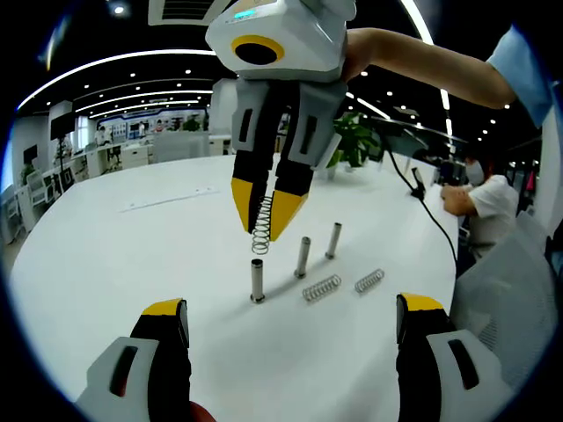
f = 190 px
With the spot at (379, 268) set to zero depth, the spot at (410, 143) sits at 3909 millimetres.
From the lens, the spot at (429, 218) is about 508 millimetres away.
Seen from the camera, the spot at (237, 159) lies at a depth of 143 millimetres.
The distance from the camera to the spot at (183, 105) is 4627 millimetres.
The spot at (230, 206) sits 422 millimetres from the camera.
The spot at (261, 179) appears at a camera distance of 147 millimetres.
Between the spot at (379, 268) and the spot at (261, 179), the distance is 239 millimetres.
